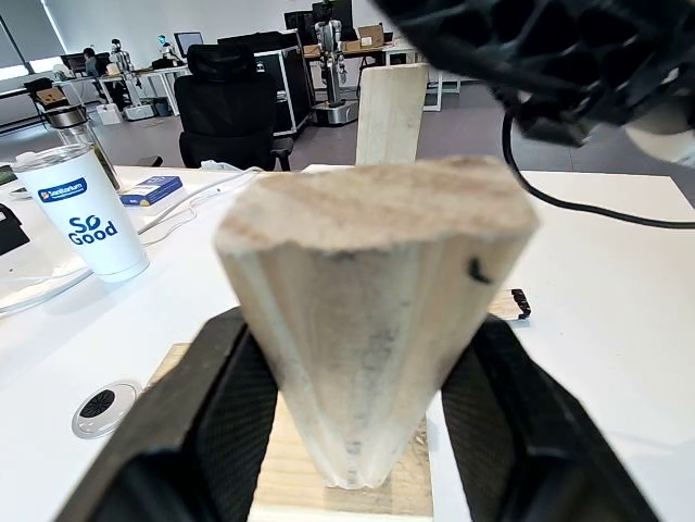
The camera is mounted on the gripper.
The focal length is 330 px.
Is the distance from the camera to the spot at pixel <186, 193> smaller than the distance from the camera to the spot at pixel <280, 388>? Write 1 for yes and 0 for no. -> 0
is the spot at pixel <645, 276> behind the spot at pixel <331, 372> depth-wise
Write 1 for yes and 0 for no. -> 1
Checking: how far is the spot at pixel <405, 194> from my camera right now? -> about 5.8 cm
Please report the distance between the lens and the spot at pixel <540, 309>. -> about 31.9 cm
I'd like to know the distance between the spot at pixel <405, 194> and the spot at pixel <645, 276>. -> about 41.6 cm
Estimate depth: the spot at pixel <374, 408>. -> about 8.2 cm
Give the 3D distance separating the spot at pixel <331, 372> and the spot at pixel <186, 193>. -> about 59.5 cm
